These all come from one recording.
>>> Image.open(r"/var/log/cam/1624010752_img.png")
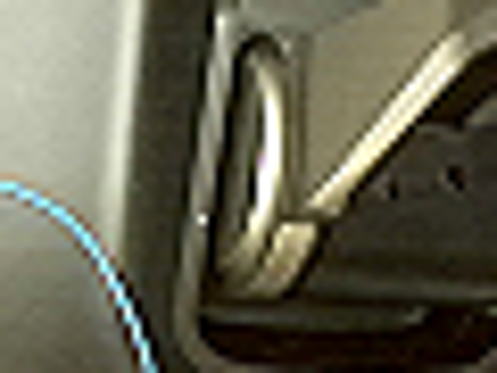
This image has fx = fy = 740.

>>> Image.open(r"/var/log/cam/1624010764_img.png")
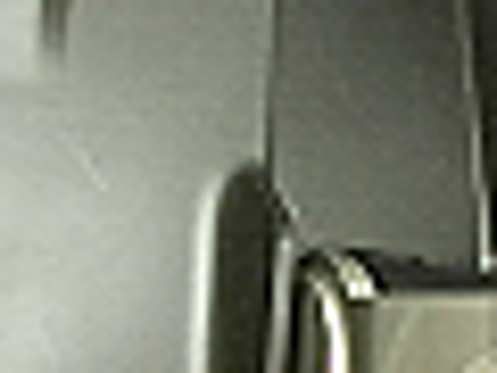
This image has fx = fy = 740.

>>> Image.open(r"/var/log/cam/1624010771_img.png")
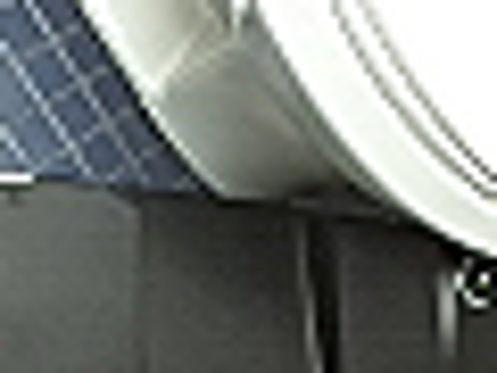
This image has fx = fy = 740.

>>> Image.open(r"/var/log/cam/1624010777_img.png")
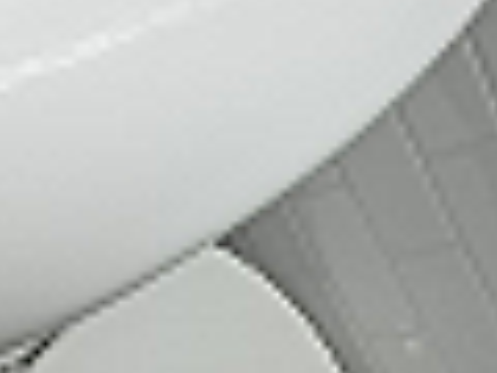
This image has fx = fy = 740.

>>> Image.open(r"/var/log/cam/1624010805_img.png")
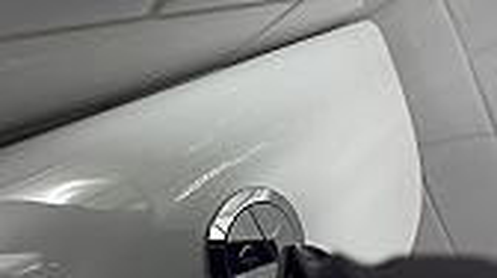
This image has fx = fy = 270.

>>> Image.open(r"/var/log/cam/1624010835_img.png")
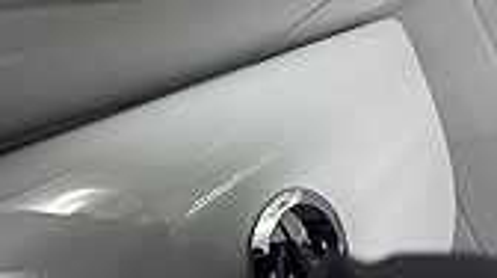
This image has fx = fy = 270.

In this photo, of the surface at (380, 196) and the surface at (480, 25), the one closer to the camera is the surface at (380, 196).
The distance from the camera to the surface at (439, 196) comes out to 214 mm.
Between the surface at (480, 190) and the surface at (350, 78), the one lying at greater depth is the surface at (480, 190).
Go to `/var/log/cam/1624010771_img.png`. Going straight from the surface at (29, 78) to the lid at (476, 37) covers 516 mm.
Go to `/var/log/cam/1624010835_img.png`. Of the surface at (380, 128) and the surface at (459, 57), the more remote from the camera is the surface at (459, 57).
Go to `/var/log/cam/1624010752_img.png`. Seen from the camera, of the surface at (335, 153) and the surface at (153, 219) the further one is the surface at (153, 219).
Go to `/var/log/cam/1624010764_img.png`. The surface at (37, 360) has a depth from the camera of 392 mm.
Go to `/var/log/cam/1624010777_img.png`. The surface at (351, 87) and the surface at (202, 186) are 65 mm apart.
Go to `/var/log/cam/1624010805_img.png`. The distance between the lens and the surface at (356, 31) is 238 mm.
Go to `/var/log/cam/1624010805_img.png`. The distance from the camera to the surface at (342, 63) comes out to 214 mm.
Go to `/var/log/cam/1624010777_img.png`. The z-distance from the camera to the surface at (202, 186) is 211 mm.
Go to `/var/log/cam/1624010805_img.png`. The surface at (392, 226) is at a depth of 208 mm.
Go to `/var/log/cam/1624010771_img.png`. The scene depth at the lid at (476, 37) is 523 mm.
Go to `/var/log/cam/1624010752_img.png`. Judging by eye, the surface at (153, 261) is 373 mm from the camera.
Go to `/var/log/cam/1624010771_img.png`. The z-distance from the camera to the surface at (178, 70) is 882 mm.
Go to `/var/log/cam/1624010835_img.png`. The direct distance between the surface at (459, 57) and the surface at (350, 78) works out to 157 mm.
